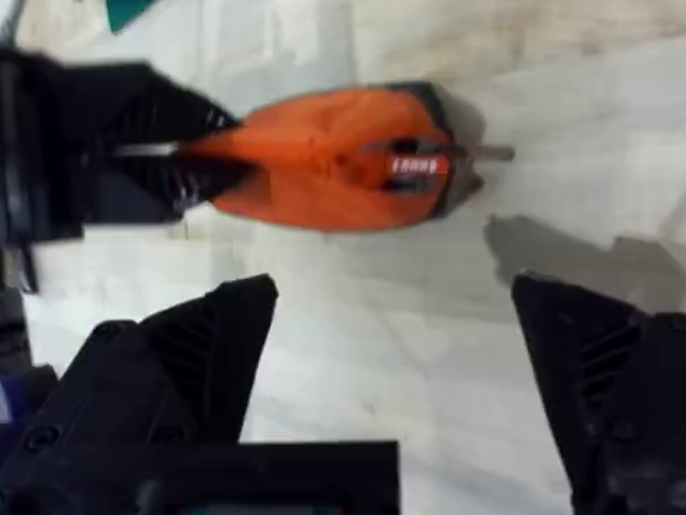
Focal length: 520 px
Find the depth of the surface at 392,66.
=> About 32.3 centimetres.
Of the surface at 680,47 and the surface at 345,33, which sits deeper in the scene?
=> The surface at 345,33.
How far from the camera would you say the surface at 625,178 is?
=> About 23.5 centimetres.
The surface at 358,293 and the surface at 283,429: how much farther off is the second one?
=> About 9.1 centimetres.
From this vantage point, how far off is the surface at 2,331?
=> About 387.2 centimetres.
